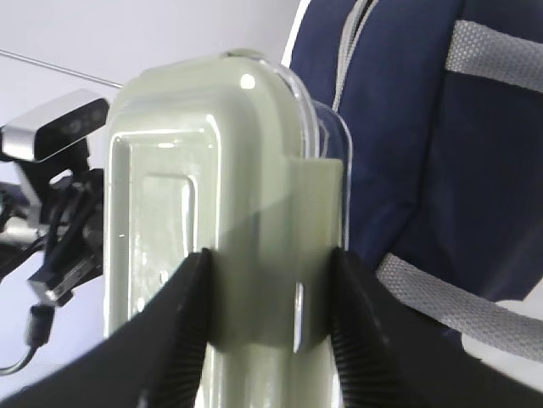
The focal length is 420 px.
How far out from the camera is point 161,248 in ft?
0.452

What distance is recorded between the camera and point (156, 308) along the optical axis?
0.085m

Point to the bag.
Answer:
(425, 127)

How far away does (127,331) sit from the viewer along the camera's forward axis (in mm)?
77

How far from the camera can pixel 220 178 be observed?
111 mm

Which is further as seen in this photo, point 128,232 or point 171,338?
point 128,232

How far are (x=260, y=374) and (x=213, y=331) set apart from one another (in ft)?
0.054

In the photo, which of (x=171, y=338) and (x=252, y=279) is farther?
(x=252, y=279)

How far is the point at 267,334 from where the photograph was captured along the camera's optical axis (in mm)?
106

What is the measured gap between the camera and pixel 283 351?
0.106m

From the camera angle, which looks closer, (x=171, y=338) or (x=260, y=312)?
(x=171, y=338)

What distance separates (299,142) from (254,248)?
0.096 ft

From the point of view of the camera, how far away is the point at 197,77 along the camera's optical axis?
0.411ft

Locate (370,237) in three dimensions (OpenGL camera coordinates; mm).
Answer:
(47, -23, -200)

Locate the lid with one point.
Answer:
(212, 169)

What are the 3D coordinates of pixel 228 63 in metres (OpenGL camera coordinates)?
(-0.012, 0.035, -0.116)

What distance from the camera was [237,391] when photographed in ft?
0.365

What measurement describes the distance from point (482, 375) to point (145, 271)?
4.40 inches
